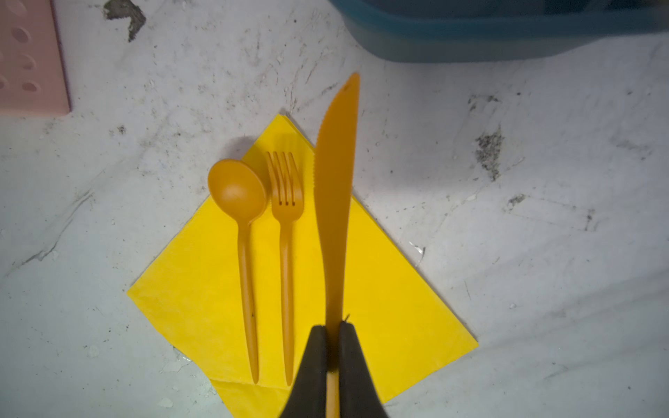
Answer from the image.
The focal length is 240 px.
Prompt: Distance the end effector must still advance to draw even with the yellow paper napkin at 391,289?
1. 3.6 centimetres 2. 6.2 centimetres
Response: 2

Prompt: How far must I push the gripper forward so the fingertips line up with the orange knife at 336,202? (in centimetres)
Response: 1.1 centimetres

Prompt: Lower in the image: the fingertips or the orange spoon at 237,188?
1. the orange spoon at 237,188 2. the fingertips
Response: 2

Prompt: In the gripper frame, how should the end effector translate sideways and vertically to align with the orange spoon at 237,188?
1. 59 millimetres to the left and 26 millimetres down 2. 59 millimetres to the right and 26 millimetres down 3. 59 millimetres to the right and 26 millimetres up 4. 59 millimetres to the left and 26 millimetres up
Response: 4

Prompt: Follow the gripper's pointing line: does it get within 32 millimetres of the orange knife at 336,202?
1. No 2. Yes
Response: 1

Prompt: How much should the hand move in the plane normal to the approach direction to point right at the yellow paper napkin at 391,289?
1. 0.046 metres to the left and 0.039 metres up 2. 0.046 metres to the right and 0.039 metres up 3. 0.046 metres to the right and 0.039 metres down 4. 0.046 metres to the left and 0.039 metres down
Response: 3

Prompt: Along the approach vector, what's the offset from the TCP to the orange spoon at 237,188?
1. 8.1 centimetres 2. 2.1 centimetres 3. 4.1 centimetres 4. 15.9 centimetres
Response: 1

